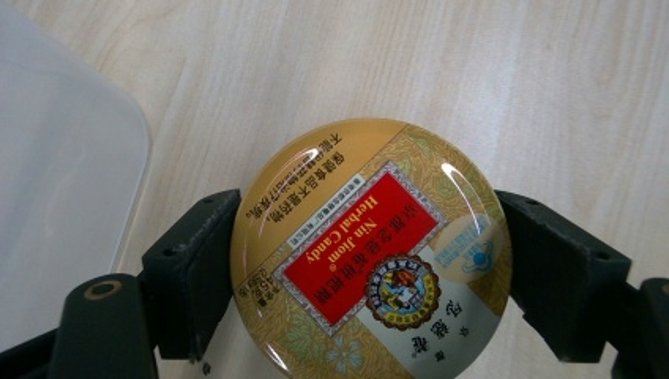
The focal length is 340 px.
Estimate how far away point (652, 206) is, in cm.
13.0
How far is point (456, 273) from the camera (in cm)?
7.8
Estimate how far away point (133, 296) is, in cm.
6.1
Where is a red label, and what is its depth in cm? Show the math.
Location: (387, 223)
Endpoints: (308, 299), (411, 197)
Size in pixels = √((411 − 308)² + (299 − 197)²) = 145 px
True size ≈ 3.3 cm
Depth = focal length × true size / size in pixels = 340 × 3.3 / 145 = 7.7 cm
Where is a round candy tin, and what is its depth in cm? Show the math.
Location: (370, 264)
Endpoints: (232, 248), (510, 248)
Size in pixels = 510 − 232 = 278 px
True size ≈ 6.6 cm
Depth = focal length × true size / size in pixels = 340 × 6.6 / 278 = 8.1 cm
